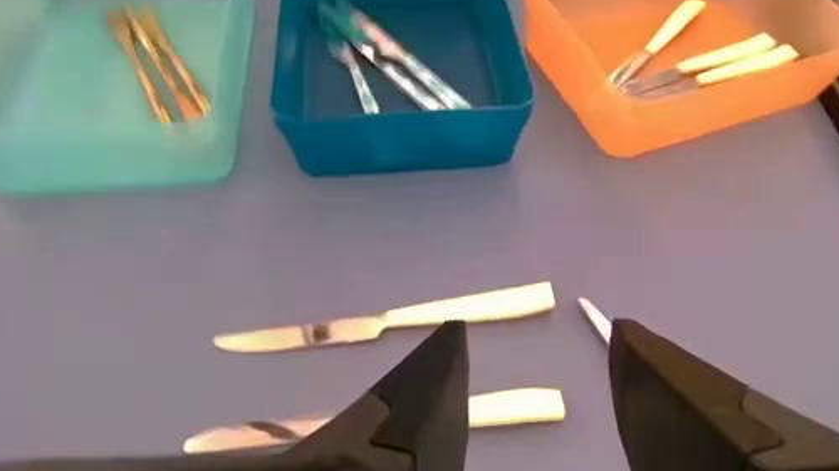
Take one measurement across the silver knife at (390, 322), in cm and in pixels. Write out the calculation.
True span ≈ 21.0 cm
Edges: (225, 350), (553, 296)
Span in pixels = sqrt((553 - 225)^2 + (350 - 296)^2) = 332 px
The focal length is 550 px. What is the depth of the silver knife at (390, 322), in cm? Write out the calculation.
Distance from the camera = focal length * true span / span in pixels = 550 * 21.0 / 332 = 34.8 cm
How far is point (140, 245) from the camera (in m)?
0.375
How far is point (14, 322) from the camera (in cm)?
33.9
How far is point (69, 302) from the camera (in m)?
0.349
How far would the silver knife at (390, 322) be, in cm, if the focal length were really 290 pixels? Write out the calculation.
Distance from the camera = focal length * true span / span in pixels = 290 * 21.0 / 332 = 18.3 cm
